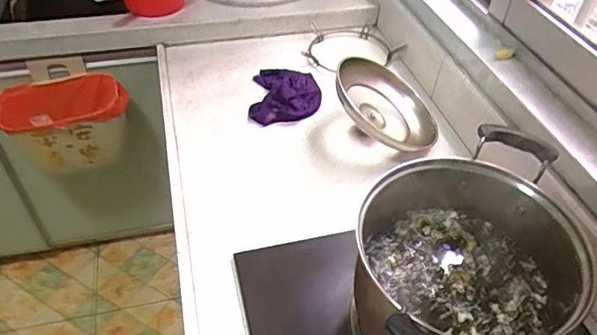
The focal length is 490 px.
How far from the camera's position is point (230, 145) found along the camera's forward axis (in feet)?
3.15

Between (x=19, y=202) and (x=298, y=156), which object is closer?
(x=298, y=156)

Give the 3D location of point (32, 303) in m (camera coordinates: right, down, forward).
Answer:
(-0.826, 0.422, 1.508)

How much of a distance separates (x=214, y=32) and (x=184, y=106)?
0.26 metres

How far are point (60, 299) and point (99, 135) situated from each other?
68.2cm

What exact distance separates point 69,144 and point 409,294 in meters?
0.91

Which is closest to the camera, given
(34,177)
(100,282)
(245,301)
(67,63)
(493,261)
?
(493,261)

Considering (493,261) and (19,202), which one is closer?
(493,261)

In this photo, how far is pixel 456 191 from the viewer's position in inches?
25.23

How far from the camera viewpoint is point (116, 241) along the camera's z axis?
1.68 meters

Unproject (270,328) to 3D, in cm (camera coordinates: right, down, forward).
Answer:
(-3.8, 22.0, 66.4)

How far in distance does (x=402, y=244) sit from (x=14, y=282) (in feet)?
4.68

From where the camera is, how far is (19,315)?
1.48m

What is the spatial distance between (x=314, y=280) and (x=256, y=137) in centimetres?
37.2

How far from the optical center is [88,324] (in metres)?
1.47

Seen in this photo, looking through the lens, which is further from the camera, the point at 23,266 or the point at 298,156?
the point at 23,266

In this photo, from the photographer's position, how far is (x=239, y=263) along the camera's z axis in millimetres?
736

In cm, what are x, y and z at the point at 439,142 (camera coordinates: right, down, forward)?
(26.9, -4.8, 92.6)

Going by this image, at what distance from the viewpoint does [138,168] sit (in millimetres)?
1441

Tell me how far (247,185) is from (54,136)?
49.0 cm

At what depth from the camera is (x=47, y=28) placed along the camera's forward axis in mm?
1056

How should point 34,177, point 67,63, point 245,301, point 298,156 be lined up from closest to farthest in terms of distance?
point 245,301 → point 298,156 → point 67,63 → point 34,177

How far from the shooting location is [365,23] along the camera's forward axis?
3.965 ft
